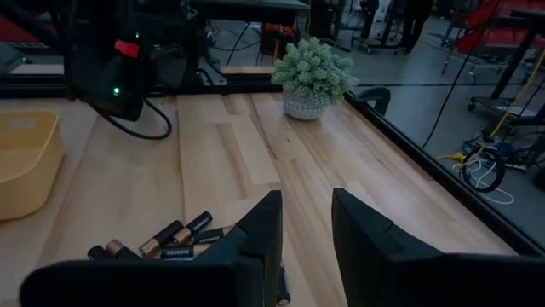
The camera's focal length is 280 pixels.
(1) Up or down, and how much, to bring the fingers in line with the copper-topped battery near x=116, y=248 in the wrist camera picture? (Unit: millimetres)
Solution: 127mm down
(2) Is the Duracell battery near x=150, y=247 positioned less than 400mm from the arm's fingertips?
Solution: yes
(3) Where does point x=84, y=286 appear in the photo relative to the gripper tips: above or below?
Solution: below
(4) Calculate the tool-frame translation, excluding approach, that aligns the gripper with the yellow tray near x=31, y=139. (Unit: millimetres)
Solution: 349mm left, then 58mm down
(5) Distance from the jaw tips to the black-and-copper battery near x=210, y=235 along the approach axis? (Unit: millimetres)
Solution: 156mm
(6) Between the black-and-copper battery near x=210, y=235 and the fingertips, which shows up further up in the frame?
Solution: the fingertips
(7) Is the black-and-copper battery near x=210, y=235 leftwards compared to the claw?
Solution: yes
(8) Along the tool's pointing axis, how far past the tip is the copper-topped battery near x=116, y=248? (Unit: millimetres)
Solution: 127mm
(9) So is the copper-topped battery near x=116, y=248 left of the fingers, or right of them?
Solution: left
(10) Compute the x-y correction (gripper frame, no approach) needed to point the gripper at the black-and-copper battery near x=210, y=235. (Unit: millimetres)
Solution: 81mm left, then 133mm down
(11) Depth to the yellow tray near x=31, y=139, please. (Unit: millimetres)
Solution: 380mm
